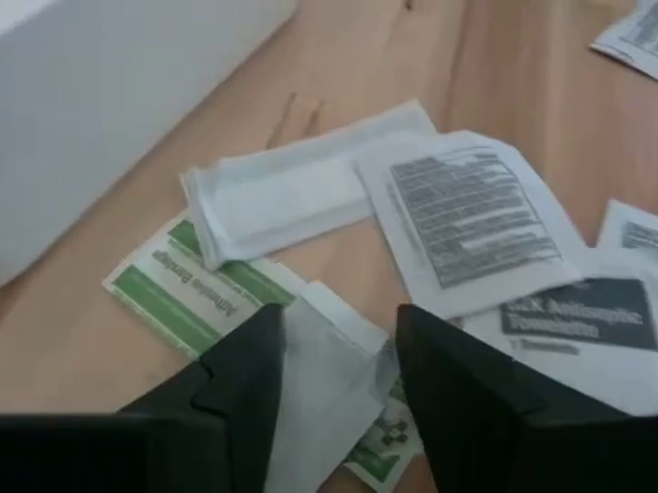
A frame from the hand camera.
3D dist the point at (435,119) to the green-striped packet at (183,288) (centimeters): 9.4
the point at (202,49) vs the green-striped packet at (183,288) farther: point at (202,49)
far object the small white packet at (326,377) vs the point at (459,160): point at (459,160)
